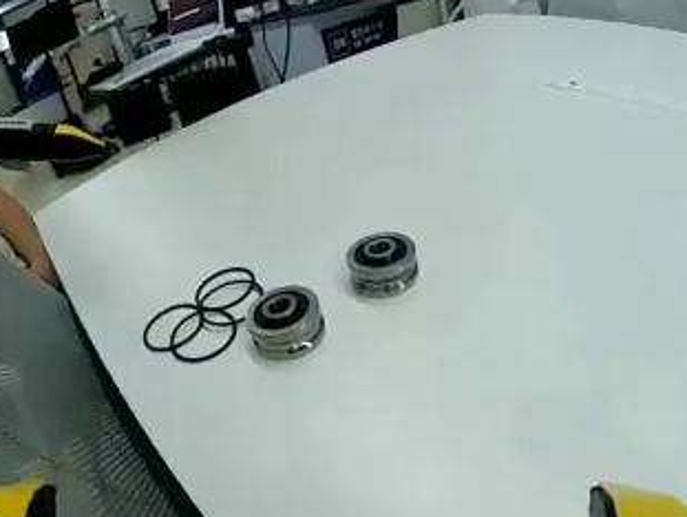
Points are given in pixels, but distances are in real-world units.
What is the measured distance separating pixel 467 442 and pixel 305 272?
0.16 m

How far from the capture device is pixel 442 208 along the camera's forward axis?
1.104 ft

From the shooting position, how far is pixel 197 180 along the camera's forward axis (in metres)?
0.50

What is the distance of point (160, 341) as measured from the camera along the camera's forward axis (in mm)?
280

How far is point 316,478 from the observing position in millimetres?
182

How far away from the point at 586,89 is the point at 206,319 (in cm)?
51.7

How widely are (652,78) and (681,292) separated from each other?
1.548ft

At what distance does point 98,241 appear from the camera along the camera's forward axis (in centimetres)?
42.8

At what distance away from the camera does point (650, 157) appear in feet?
1.11

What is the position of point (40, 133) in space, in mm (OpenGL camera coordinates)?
(-236, 101, -303)

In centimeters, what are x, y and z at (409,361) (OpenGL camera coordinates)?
(3.3, -5.1, -22.7)

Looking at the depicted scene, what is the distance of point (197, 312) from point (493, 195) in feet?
0.75

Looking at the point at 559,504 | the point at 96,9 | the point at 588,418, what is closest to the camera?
the point at 559,504

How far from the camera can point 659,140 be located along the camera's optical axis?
1.198 feet

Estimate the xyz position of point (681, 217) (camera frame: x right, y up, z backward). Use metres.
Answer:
(0.240, 0.031, -0.267)

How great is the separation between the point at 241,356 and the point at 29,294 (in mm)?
208

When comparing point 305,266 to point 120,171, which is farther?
point 120,171

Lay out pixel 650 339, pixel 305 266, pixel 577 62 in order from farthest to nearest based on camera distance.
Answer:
pixel 577 62 → pixel 305 266 → pixel 650 339

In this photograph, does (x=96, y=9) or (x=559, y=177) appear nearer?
(x=559, y=177)

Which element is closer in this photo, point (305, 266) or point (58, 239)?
point (305, 266)

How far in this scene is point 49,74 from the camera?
3.17 m

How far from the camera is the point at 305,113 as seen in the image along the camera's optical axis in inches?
24.02

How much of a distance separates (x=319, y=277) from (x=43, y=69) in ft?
13.47
